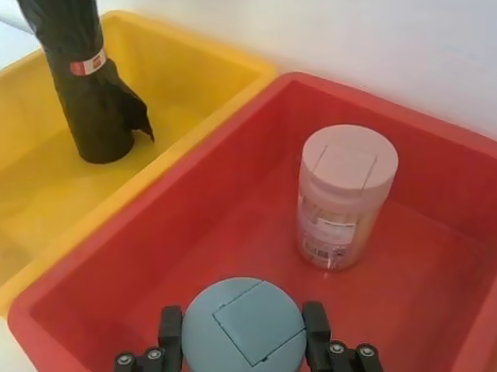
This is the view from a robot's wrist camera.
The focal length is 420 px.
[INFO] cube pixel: not visible
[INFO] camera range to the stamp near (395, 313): can't see any stamp
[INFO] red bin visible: yep
